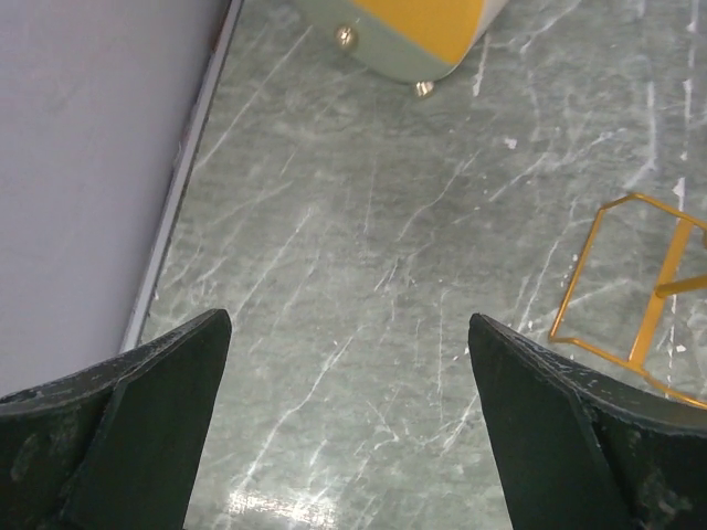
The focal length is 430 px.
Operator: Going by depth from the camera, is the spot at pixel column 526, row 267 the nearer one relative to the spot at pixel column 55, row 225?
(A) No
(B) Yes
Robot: A
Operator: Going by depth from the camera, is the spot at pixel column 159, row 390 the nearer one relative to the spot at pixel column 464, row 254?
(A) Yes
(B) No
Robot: A
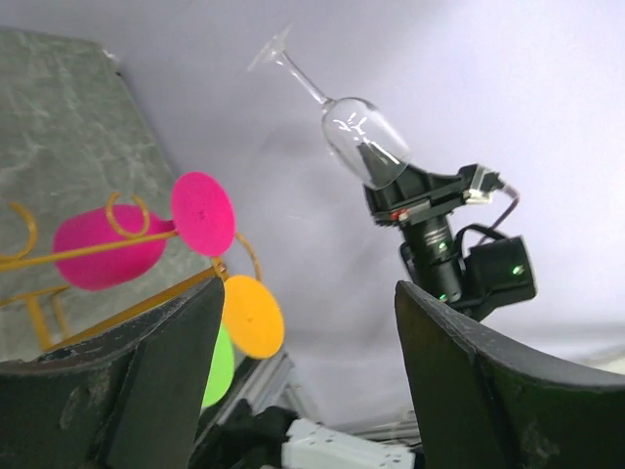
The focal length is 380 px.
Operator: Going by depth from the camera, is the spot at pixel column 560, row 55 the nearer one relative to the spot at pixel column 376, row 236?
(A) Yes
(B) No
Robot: A
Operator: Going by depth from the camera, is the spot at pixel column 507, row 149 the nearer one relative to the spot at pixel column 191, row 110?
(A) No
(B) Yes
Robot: B
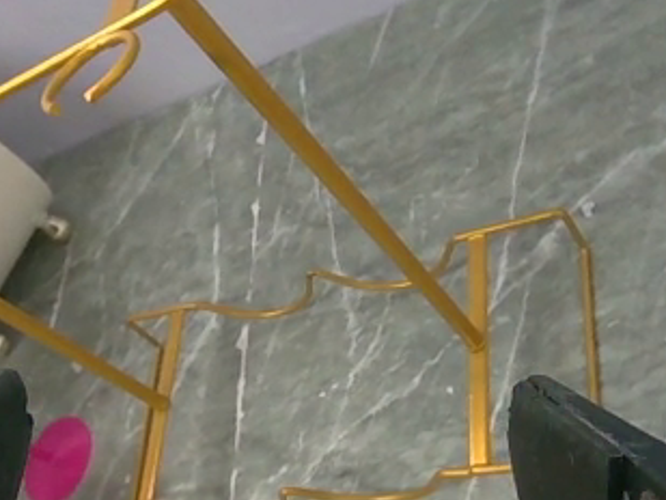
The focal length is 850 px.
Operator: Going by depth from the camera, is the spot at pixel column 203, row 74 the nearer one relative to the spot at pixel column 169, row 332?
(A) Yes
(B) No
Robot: B
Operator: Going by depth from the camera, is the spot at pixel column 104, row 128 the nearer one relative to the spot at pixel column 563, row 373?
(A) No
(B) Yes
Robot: A
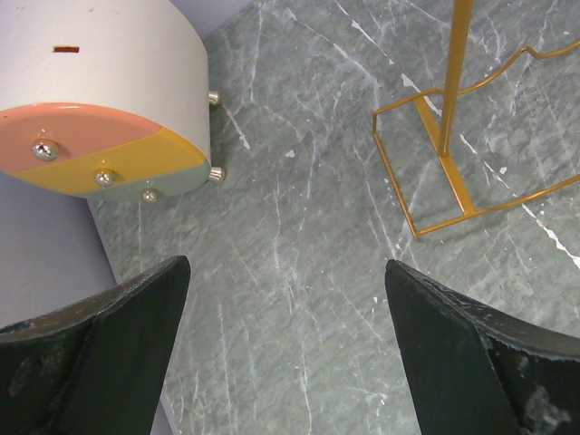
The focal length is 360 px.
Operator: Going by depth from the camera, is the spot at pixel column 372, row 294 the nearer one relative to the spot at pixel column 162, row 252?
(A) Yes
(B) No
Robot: A
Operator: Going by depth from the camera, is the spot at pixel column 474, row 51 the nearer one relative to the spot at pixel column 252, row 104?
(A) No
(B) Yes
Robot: B
